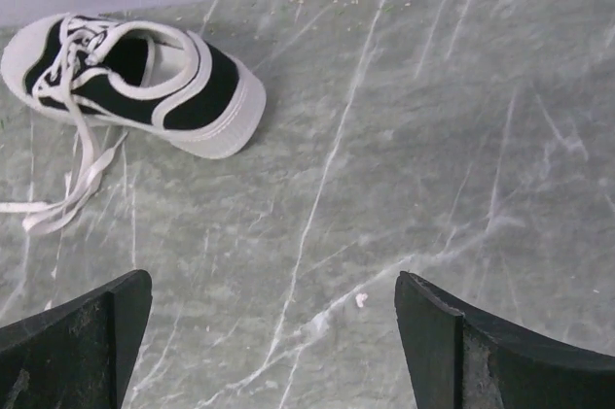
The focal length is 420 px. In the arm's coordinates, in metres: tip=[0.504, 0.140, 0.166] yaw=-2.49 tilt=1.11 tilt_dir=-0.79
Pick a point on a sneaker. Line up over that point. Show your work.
Sneaker: at (100, 72)
Going straight down, the gripper lands at: (334, 306)
Offset right in the picture ≈ -0.148 m
Offset up in the picture ≈ 0.158 m
Picture right, in the arm's axes = (cos(yaw), sin(yaw)) = (cos(-2.49), sin(-2.49)) = (-0.795, -0.606)
Picture up, in the arm's axes = (-sin(yaw), cos(yaw)) = (0.606, -0.795)
Move = offset right * picture right + offset up * picture up = -0.148 * (-0.795, -0.606) + 0.158 * (0.606, -0.795) = (0.213, -0.036) m
New position = tip + move = (0.504, 0.140) + (0.213, -0.036) = (0.717, 0.104) m
Length of the move = sqrt(0.213^2 + (-0.036)^2) = 0.216 m
Lined up before the move (within 0.02 m)? 0.216 >= 0.02, so no
